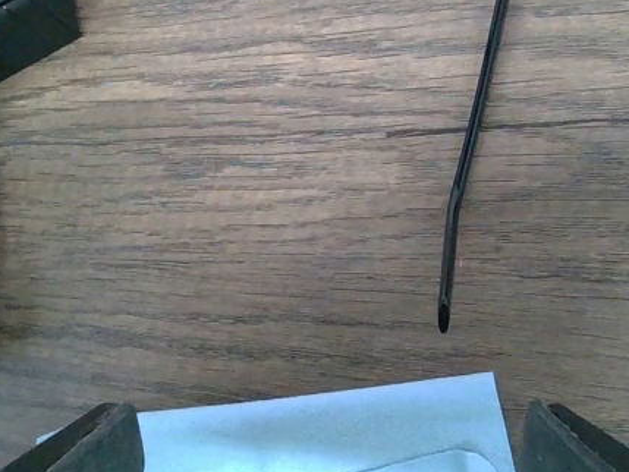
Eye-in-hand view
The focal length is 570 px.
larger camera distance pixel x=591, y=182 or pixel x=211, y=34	pixel x=211, y=34
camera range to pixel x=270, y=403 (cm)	15.7
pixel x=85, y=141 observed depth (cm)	19.8
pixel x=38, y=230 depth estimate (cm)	19.8
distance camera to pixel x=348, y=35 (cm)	17.1
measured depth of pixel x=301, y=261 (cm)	16.3
